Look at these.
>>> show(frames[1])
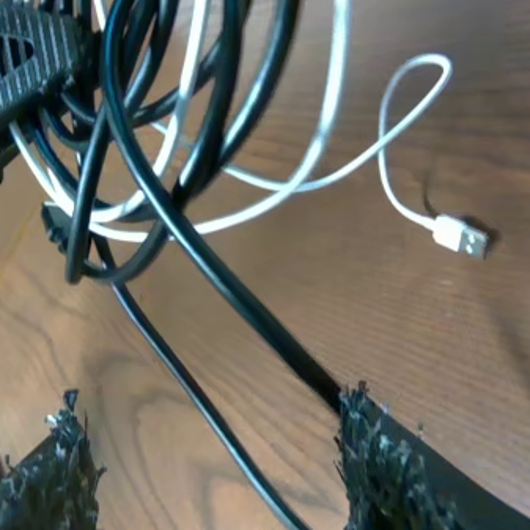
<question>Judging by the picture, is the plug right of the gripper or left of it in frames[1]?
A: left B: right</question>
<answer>B</answer>
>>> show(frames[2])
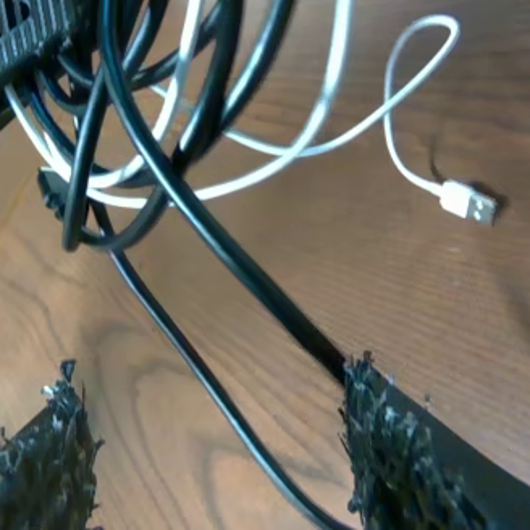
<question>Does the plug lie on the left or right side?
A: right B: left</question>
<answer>A</answer>
